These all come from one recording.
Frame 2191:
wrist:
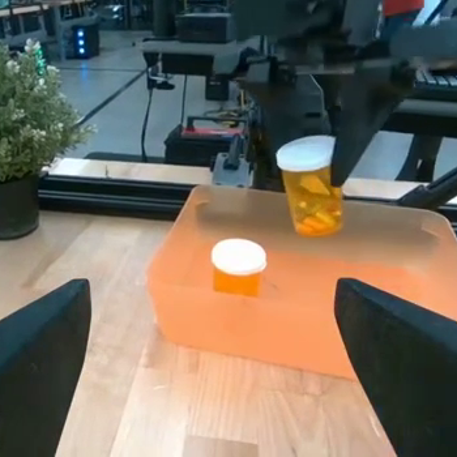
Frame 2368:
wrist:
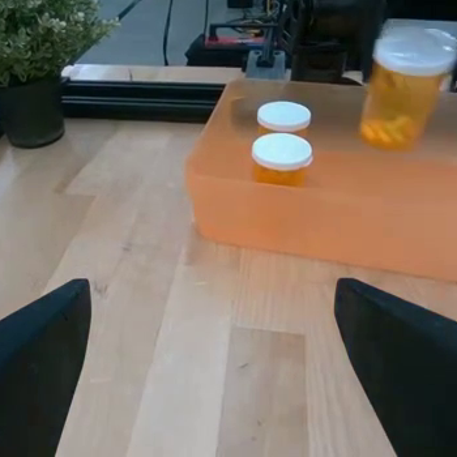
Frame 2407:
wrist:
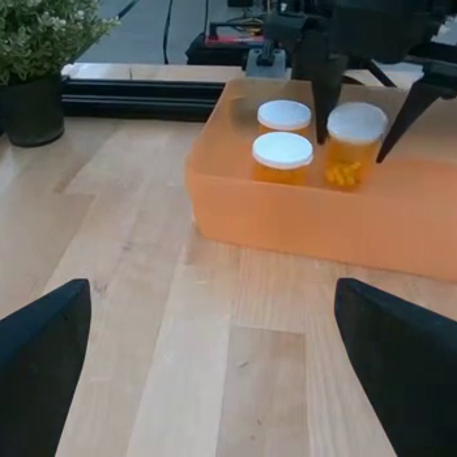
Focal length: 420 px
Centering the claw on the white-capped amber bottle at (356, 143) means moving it 13.6 cm to the right and 0.1 cm up.
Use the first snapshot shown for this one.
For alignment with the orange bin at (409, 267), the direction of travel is right.
